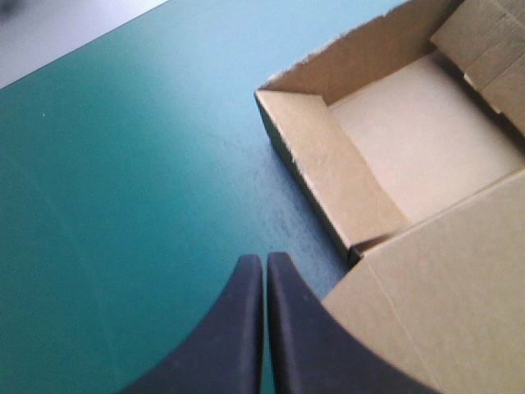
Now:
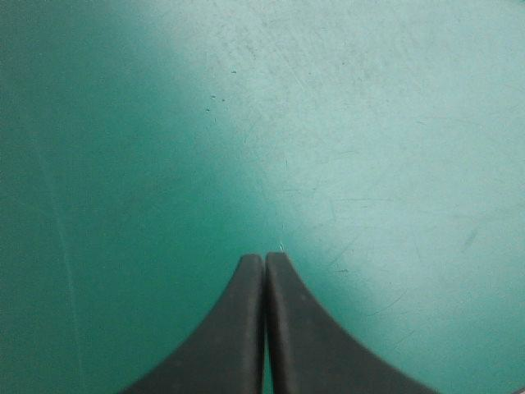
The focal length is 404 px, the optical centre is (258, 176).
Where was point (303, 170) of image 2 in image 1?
hidden
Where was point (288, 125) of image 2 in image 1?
hidden
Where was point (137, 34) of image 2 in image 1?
[190, 213]
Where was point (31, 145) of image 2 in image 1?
[95, 311]
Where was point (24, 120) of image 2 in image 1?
[90, 287]
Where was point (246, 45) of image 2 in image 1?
[281, 228]
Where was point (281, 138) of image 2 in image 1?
hidden
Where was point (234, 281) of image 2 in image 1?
on the gripper
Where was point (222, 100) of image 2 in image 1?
hidden
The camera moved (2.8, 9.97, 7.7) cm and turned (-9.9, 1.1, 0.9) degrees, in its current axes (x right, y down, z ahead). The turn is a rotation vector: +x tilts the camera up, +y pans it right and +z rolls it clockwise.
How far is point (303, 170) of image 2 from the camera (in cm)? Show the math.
Match in image 1: hidden, so can't triangulate
Estimated depth ≈ 34.1 cm
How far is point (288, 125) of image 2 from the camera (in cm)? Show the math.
Match in image 1: hidden, so can't triangulate
Estimated depth ≈ 35.2 cm
